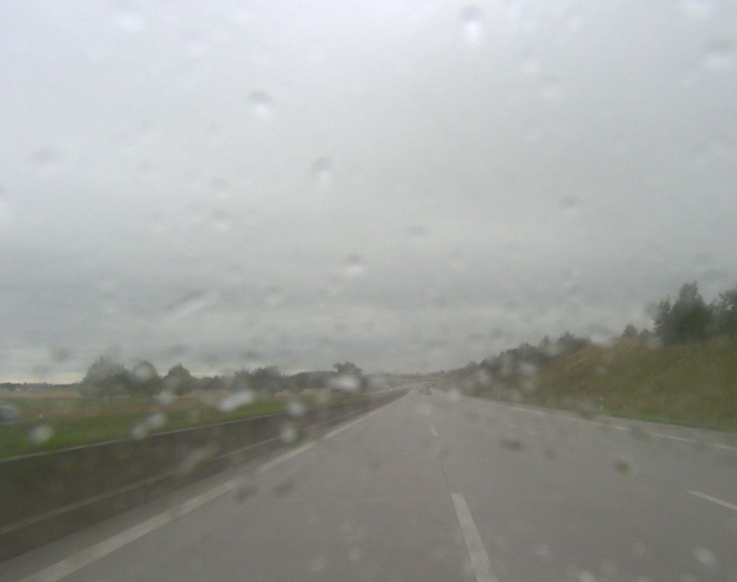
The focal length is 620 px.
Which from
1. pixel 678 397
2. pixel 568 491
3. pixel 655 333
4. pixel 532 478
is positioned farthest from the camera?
pixel 655 333

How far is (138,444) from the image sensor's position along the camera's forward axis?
889 cm

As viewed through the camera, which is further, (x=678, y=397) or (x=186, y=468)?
(x=678, y=397)

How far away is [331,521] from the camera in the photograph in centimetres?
712

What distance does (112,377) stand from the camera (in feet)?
245

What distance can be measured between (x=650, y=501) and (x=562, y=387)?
5825 centimetres

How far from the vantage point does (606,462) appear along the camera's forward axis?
459 inches

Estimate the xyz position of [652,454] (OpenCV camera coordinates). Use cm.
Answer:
(651, 366, 1316)

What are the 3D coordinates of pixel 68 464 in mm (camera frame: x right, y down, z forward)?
(-3410, 1996, 7202)

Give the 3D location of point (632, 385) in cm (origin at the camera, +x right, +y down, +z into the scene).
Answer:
(2107, 738, 4668)

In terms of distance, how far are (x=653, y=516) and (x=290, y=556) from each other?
4240 millimetres

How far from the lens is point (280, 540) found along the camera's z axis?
20.2 feet

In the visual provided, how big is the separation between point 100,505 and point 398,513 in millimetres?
3597

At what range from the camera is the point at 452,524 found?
6667 millimetres

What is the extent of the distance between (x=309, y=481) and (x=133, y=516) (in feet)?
10.6

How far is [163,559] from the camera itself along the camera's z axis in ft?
18.1

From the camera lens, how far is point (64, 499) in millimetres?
6907

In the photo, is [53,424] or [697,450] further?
[697,450]

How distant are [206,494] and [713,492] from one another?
755 cm

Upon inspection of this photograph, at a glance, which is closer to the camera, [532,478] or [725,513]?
[725,513]

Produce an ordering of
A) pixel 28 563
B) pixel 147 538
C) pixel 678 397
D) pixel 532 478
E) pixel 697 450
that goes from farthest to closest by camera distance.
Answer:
pixel 678 397 → pixel 697 450 → pixel 532 478 → pixel 147 538 → pixel 28 563

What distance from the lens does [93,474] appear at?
7548mm

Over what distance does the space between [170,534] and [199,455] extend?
185 inches
